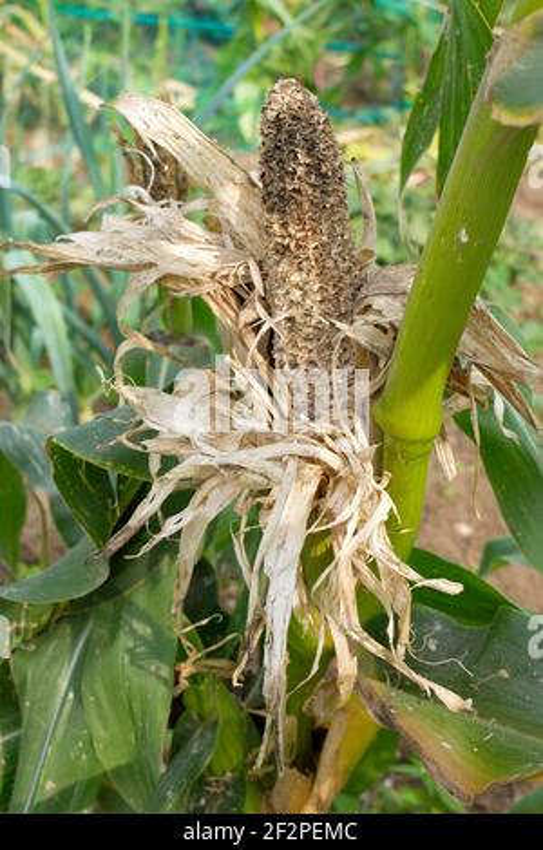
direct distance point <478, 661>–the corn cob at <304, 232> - 26.5 centimetres
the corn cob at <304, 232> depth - 80.9 centimetres
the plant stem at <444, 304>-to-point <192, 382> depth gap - 11.9 centimetres
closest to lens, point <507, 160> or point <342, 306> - point <507, 160>
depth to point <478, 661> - 91.7 centimetres
